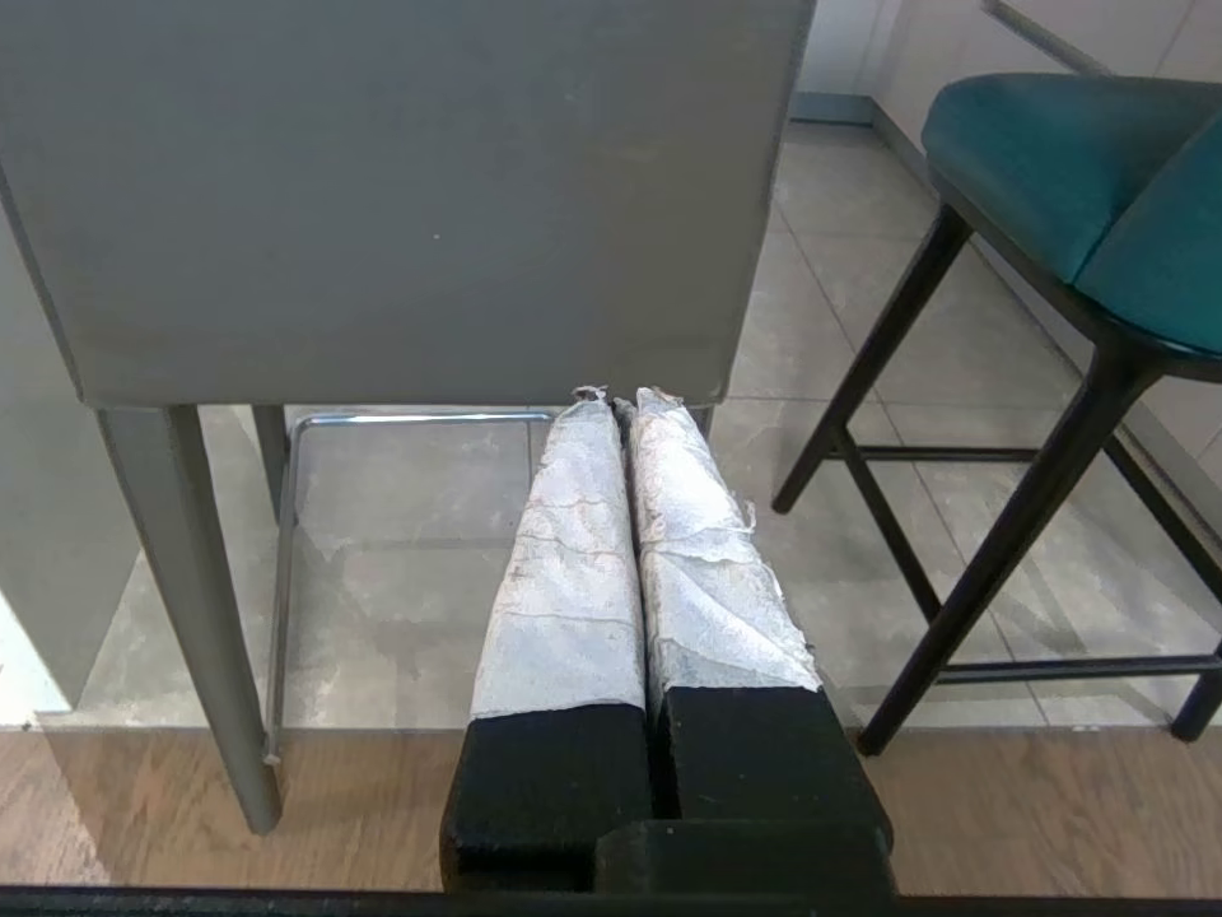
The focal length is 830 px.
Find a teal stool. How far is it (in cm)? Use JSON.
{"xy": [1157, 192], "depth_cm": 53.2}
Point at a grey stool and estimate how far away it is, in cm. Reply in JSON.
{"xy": [371, 201], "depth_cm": 39.4}
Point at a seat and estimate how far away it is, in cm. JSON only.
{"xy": [1049, 144], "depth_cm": 64.3}
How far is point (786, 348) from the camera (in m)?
1.449
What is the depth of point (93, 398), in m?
0.456
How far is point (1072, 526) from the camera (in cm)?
117.7
